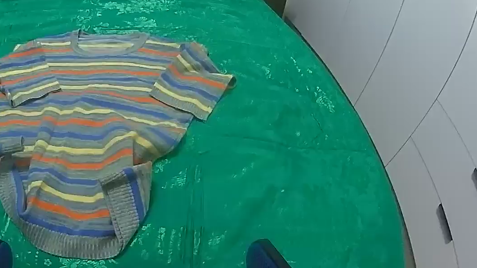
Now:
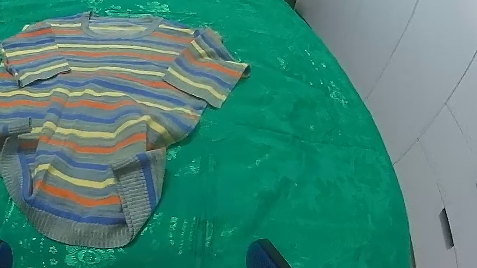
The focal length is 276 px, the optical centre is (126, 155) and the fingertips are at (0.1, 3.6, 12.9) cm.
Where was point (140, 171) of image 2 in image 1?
[128, 185]
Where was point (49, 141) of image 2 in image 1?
[41, 158]
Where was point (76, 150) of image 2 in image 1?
[67, 167]
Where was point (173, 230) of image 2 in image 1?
[161, 240]
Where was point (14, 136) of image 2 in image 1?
[8, 154]
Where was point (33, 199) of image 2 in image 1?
[26, 214]
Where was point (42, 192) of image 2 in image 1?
[35, 208]
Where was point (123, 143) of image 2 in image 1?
[111, 159]
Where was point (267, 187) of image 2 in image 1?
[253, 195]
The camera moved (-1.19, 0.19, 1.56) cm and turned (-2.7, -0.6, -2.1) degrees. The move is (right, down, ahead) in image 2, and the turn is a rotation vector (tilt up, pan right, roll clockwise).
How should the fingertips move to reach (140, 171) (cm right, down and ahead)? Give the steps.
Match in image 1: (128, 185)
Lens distortion: too large to triangulate
Depth: about 30.8 cm
Right of the camera = (x - centre x) * depth / focal length = (140 - 126) * 30.8 / 276 = 1.6 cm
Down from the camera = (y - centre y) * depth / focal length = (171 - 155) * 30.8 / 276 = 1.8 cm
From the fingertips = (right, down, depth) - fingertips = (1.6, 1.8, 30.8) - (0.1, 3.6, 12.9) = (1.5, -1.8, 17.9) cm
Between the fingers? no
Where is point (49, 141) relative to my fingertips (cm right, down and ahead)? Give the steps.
Match in image 1: (41, 158)
Lens distortion: small
With the camera's turn undone = (41, 158) rotated by (2.7, 0.6, 2.1) degrees = (44, 142)
Disparity in x = 44 - 49 = -5 px, too small to triangulate
Depth: about 36.1 cm
Right of the camera: about -10.4 cm
Down from the camera: about -1.9 cm
From the fingertips = (right, down, depth) - fingertips = (-10.4, -1.9, 36.1) - (0.1, 3.6, 12.9) = (-10.5, -5.5, 23.2) cm
Between the fingers? no
